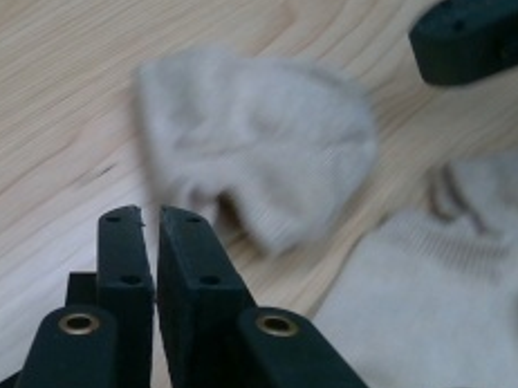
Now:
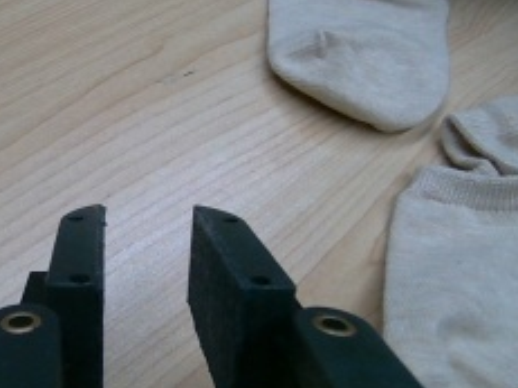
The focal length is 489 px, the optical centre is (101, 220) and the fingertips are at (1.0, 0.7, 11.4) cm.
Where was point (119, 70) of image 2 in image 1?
[28, 171]
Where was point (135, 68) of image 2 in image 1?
[45, 167]
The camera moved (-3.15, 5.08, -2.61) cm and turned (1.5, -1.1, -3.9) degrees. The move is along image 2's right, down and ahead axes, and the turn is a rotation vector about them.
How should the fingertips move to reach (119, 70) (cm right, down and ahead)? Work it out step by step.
Match in image 1: (28, 171)
Lens distortion: small
Corrected for the turn = (28, 171) rotated by (-1.5, 1.1, 3.9) degrees = (41, 179)
Disparity in y = 179 - 70 = 109 px
Pixels from centre = 179 - 220 = -41 px
Depth = (focal length · move down - pixels from centre · move ahead) / disparity = (489 · 5.08 - (-41) · (-2.61)) / 109 = (2484.12 - 107.01) / 109 = 2377.11 / 109 = 21.8 cm
Right of the camera = (x - centre x) · depth / focal length = (119 - 101) · 21.8 / 489 = 0.8 cm
Down from the camera = (y - centre y) · depth / focal length = (70 - 220) · 21.8 / 489 = -6.7 cm
From the fingertips = (right, down, depth) - fingertips = (0.8, -6.7, 21.8) - (1.0, 0.7, 11.4) = (-0.2, -7.4, 10.4) cm
Between the fingers? no
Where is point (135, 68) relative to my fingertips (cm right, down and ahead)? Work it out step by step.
Match in image 1: (45, 167)
Lens distortion: small
Corrected for the turn = (45, 167) rotated by (-1.5, 1.1, 3.9) degrees = (58, 177)
Disparity in y = 177 - 68 = 109 px
Pixels from centre = 177 - 220 = -43 px
Depth = (focal length · move down - pixels from centre · move ahead) / disparity = (489 · 5.08 - (-43) · (-2.61)) / 109 = (2484.12 - 112.23) / 109 = 2371.89 / 109 = 21.8 cm
Right of the camera = (x - centre x) · depth / focal length = (135 - 101) · 21.8 / 489 = 1.5 cm
Down from the camera = (y - centre y) · depth / focal length = (68 - 220) · 21.8 / 489 = -6.8 cm
From the fingertips = (right, down, depth) - fingertips = (1.5, -6.8, 21.8) - (1.0, 0.7, 11.4) = (0.5, -7.5, 10.4) cm
Between the fingers? no
